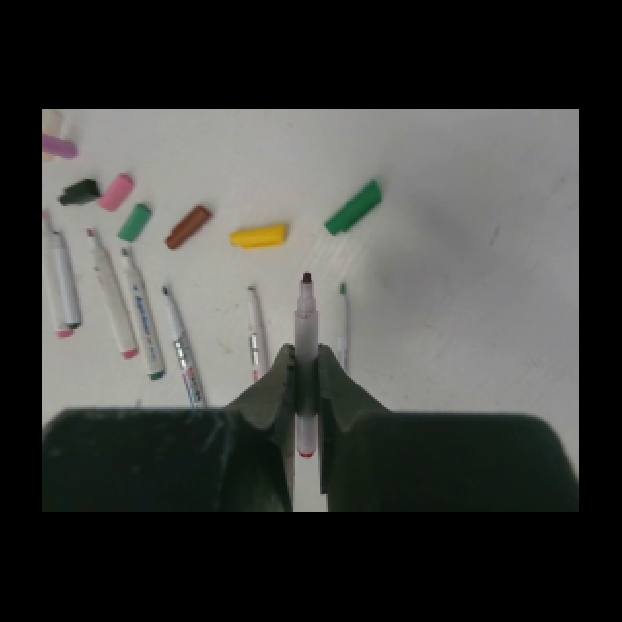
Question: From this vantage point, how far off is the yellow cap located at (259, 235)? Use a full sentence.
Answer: The z-distance from the camera to the yellow cap located at (259, 235) is 22.6 centimetres.

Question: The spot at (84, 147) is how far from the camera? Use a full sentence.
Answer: The distance from the camera to the spot at (84, 147) is 25.7 centimetres.

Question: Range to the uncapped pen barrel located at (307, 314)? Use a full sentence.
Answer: In camera coordinates, the uncapped pen barrel located at (307, 314) has a depth of 11.7 centimetres.

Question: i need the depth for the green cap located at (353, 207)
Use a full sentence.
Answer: The distance from the camera to the green cap located at (353, 207) is 20.8 centimetres.

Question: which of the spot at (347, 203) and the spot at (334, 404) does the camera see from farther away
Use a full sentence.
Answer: Between the spot at (347, 203) and the spot at (334, 404), the more distant from the lens is the spot at (347, 203).

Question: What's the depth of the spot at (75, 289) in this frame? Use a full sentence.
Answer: Looking through the camera, the spot at (75, 289) is about 28.9 centimetres away.

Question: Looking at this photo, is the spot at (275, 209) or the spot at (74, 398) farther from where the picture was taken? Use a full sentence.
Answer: In terms of distance to the camera, between the spot at (275, 209) and the spot at (74, 398) the larger belongs to the spot at (74, 398).

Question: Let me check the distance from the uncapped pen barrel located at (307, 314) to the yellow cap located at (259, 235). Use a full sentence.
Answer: As the crow flies, the uncapped pen barrel located at (307, 314) to the yellow cap located at (259, 235) is 12.6 centimetres.

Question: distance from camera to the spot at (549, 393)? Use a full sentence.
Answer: Seen from the camera, the spot at (549, 393) lies at a depth of 20.9 centimetres.

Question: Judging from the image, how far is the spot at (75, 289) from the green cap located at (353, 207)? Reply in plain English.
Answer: Straight-line distance, the spot at (75, 289) to the green cap located at (353, 207): 25.6 centimetres.

